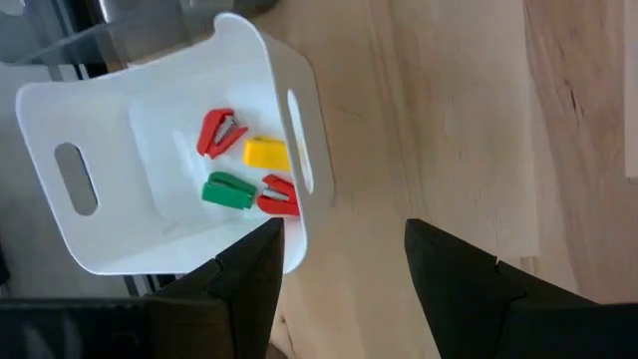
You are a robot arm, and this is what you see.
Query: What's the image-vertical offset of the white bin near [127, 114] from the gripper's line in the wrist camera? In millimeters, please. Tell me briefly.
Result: About 16 mm up.
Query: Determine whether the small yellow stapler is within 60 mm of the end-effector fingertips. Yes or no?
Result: no
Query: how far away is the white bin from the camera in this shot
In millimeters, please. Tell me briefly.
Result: 277 mm, roughly.
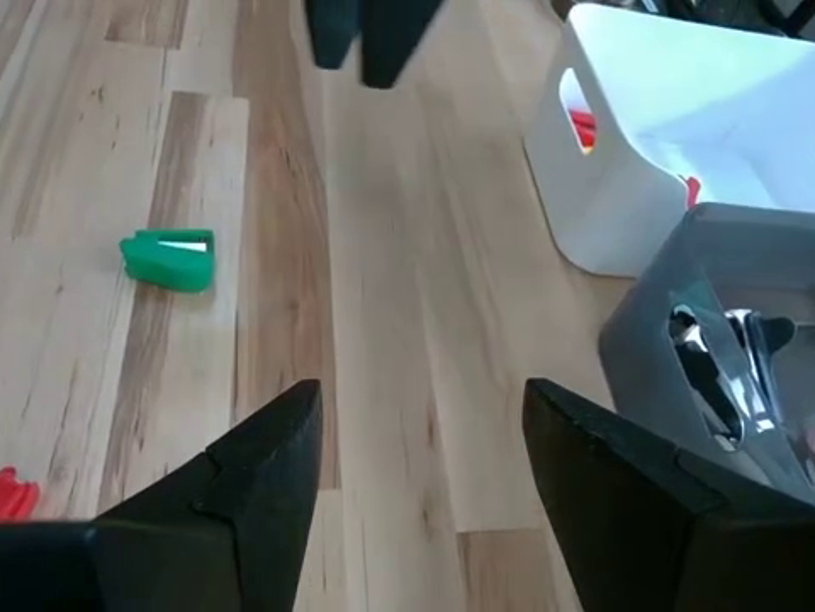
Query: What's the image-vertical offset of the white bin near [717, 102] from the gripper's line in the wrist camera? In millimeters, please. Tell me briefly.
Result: About 56 mm up.
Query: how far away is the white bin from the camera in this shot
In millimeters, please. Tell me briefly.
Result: 363 mm, roughly.
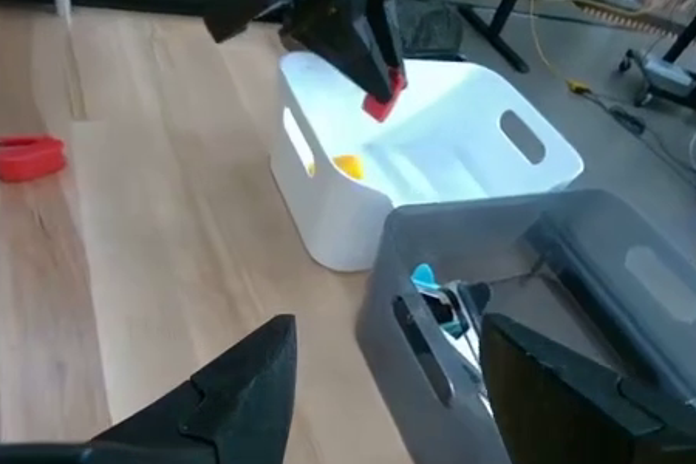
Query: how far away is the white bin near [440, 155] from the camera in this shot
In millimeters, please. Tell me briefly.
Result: 446 mm, roughly.
